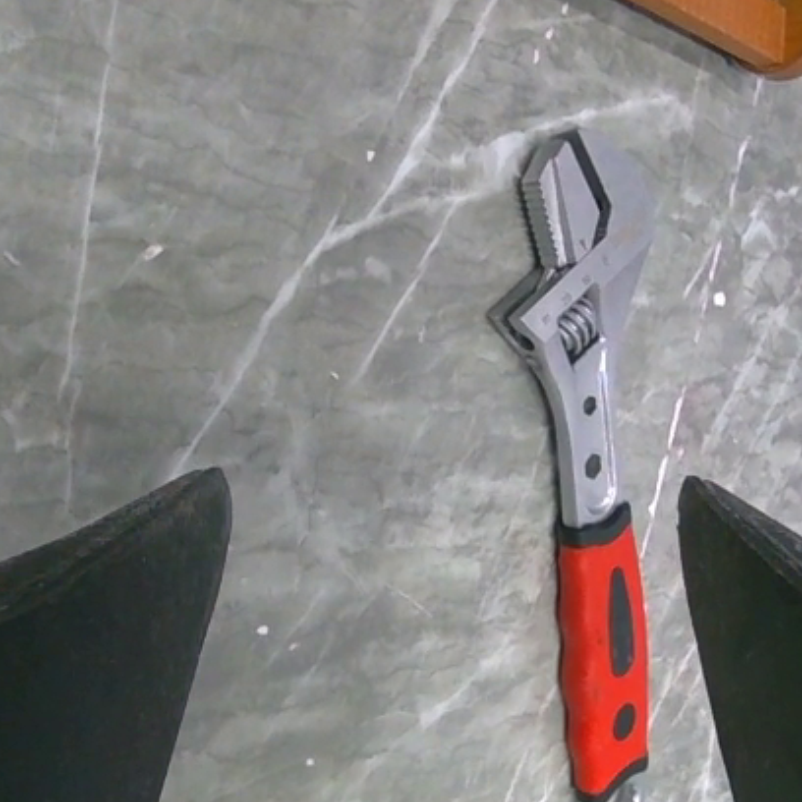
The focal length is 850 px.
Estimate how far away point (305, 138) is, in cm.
20.8
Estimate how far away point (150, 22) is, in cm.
18.1
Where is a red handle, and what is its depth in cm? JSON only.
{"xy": [600, 584], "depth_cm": 28.2}
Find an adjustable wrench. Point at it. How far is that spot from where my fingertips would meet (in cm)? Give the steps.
Where the fingertips would meet: pixel (450, 492), depth ≈ 14.9 cm
Adjustable wrench: pixel (559, 317), depth ≈ 25.5 cm
Forward = object depth - fingertip depth = 25.5 - 14.9 = 10.6 cm
Right of the fingertips ≈ 2.8 cm
Down from the fingertips ≈ -4.0 cm
Total distance = sqrt(forward^2 + right^2 + down^2) = sqrt(10.6^2 + 2.8^2 + (-4.0)^2) = 11.7 cm
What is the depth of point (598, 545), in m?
0.279
